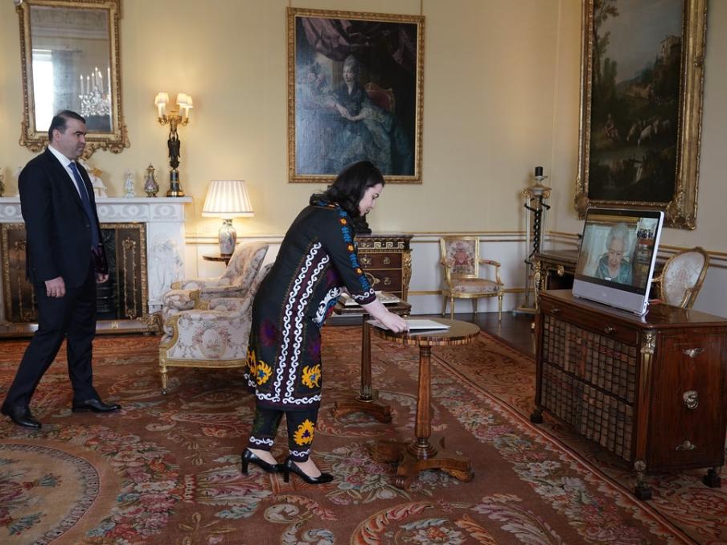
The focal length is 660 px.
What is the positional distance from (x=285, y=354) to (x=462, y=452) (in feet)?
4.38

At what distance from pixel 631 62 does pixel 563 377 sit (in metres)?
4.09

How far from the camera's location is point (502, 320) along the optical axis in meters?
7.91

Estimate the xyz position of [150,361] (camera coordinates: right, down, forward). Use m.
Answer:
(-1.90, 0.79, 5.88)

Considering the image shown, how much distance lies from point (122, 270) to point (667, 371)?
5.58m

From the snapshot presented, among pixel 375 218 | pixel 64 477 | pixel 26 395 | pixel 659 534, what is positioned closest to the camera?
pixel 659 534

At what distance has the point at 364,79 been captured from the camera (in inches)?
305

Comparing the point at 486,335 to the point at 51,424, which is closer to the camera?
the point at 51,424

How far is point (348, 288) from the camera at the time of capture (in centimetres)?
310

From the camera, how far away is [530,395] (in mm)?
4910

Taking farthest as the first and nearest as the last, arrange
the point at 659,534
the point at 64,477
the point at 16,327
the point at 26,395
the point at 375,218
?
the point at 375,218 > the point at 16,327 > the point at 26,395 > the point at 64,477 > the point at 659,534

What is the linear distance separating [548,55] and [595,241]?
517 centimetres

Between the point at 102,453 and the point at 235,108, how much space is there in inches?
187

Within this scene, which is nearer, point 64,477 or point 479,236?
point 64,477

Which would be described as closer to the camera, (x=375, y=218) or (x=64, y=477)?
(x=64, y=477)

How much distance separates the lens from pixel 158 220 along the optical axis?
7.02 meters

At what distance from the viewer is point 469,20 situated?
26.4ft

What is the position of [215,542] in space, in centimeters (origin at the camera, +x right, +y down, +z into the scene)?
(-63, 115, 281)

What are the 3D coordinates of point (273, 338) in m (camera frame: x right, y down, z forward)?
(-0.43, 0.32, 3.17)

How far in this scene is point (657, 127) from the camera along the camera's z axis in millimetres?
6244

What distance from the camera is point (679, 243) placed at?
19.9ft

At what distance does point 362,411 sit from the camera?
4.47 meters

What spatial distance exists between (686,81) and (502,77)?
2.74m
